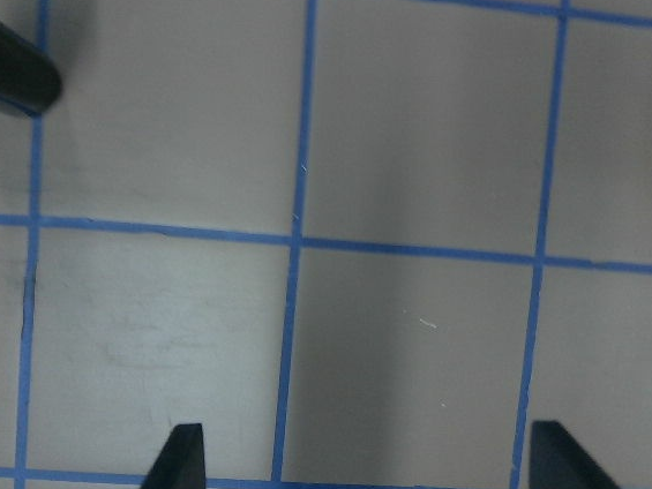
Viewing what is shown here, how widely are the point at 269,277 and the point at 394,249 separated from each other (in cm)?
12.3

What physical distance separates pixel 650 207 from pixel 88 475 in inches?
23.98

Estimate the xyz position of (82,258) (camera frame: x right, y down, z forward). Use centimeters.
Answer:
(-22.6, 1.3, 49.5)

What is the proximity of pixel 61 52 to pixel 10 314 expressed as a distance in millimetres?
245

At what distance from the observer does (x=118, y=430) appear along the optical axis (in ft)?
1.666

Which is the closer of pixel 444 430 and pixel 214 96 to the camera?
pixel 214 96

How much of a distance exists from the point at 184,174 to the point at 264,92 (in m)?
0.107

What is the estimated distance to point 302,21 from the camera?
49.5 centimetres

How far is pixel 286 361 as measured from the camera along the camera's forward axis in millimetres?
516

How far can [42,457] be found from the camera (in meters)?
0.504

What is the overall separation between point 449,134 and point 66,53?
36.2 centimetres

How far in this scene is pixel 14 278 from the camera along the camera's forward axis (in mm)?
491

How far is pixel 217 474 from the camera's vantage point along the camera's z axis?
518mm

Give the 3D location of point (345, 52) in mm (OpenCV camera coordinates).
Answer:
(18, -181, 500)

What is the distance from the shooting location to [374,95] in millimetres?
505

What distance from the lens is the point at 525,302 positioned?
0.530m

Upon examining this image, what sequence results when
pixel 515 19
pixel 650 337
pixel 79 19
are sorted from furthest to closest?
pixel 650 337 > pixel 515 19 > pixel 79 19

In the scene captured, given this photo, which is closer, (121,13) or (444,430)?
(121,13)

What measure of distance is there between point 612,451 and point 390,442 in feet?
0.758

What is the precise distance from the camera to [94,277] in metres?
0.497

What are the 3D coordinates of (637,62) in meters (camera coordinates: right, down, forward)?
(0.306, -0.179, 0.523)

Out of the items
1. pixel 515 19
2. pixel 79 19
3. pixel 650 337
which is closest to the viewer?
pixel 79 19
